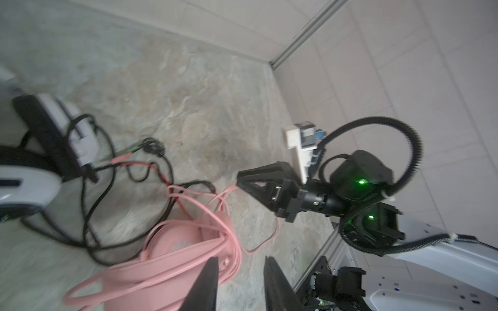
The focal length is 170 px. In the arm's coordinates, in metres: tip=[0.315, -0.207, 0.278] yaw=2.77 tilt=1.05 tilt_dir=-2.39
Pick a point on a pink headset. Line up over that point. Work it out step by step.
Pink headset: pixel (162, 272)
Spot straight below the gripper: (163, 259)
Offset right in the picture ≈ 0.000 m
Offset up in the picture ≈ -0.011 m
Picture right, in the arm's axes = (cos(yaw), sin(yaw)) = (cos(2.77), sin(2.77)) = (-0.932, 0.363)
Picture up, in the arm's axes = (-sin(yaw), cos(yaw)) = (-0.363, -0.932)
Move = offset right · picture right + offset up · picture up = 0.000 · (-0.932, 0.363) + (-0.011) · (-0.363, -0.932) = (0.004, 0.010) m
Goal = tip + move = (0.315, -0.207) + (0.004, 0.010) = (0.319, -0.197) m
Distance to move = √(0.004² + 0.010²) = 0.011 m
Lined up to begin with (within 0.02 m)? 0.011 < 0.02, so yes
